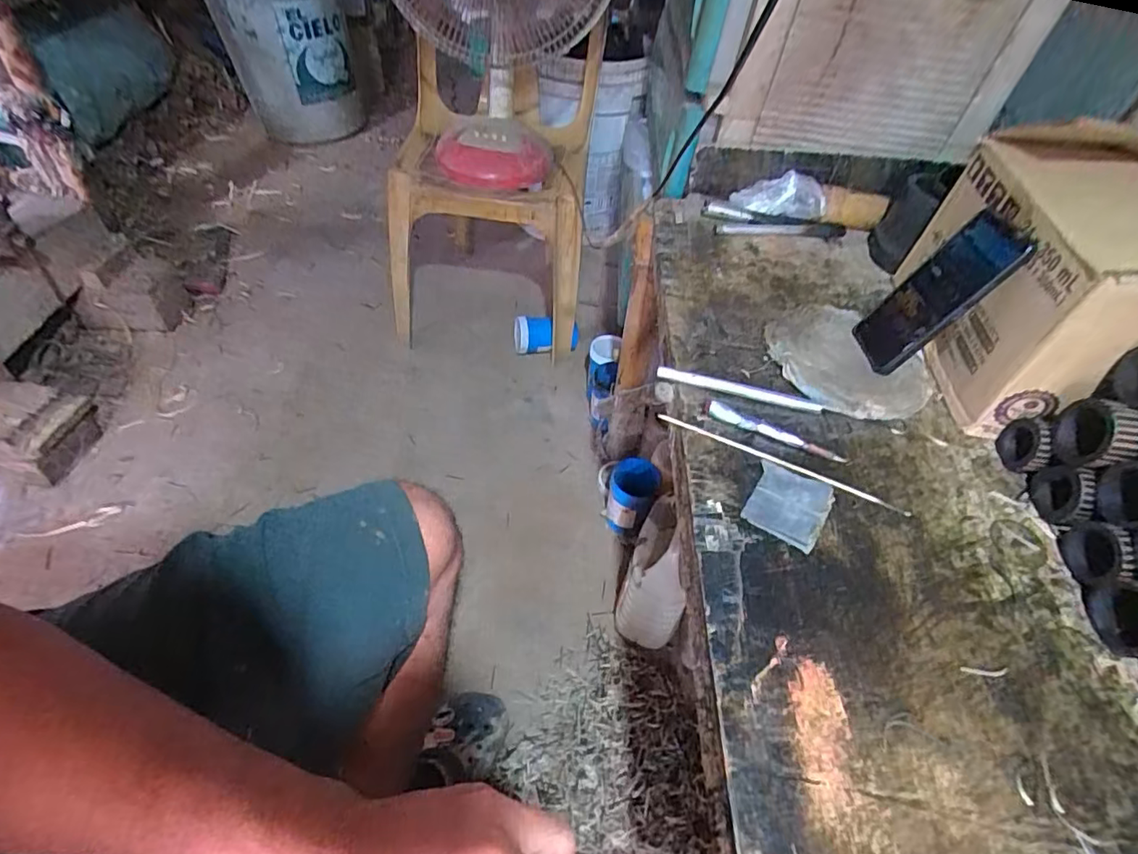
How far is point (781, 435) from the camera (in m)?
0.52
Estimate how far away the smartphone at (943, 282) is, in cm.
55.8
